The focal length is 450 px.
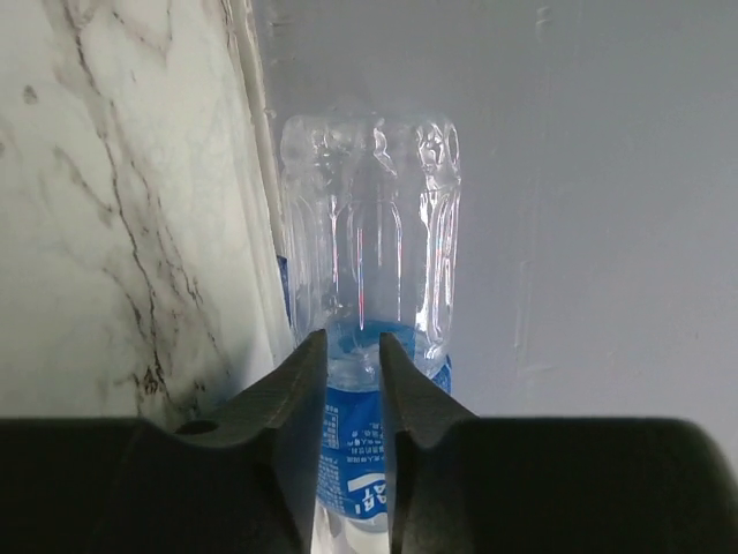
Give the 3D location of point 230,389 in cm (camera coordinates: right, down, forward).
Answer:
(-4.0, 3.0, 12.7)

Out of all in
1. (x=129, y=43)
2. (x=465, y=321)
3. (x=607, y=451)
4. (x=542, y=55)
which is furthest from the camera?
(x=465, y=321)

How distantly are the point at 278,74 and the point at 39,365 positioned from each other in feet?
0.48

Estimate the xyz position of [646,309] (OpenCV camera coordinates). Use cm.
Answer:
(12.9, 1.3, 21.2)

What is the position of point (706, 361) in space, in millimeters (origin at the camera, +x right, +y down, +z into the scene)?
(165, 39, 221)

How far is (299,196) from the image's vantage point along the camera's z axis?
0.596 ft

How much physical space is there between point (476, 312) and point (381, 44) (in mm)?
126

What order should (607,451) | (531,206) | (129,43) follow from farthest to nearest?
(531,206) > (129,43) > (607,451)

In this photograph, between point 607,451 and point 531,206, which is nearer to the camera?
point 607,451

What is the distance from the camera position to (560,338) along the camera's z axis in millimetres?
223

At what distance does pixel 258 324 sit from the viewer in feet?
0.50

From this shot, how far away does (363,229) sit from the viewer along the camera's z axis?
0.18 metres

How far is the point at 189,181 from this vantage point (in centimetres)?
10.8

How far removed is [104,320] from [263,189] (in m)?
0.10

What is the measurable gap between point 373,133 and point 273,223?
5.3 cm

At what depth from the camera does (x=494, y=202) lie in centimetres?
19.6

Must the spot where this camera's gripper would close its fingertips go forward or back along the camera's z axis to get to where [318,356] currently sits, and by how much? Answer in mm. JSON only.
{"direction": "back", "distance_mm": 27}

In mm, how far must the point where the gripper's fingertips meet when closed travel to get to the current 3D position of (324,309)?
43

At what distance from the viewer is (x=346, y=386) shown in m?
0.17

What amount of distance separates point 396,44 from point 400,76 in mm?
12

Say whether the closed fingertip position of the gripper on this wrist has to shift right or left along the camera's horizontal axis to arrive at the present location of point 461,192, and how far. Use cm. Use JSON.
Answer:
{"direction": "right", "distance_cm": 4.5}

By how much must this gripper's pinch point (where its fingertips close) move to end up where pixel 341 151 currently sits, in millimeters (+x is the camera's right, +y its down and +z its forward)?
(-5, -70, 29)

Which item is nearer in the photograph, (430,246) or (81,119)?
(81,119)

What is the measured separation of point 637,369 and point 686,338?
2.7cm

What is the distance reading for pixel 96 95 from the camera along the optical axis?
0.249 feet

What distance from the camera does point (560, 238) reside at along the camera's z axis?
0.658 feet

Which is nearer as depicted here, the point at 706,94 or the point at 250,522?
the point at 250,522
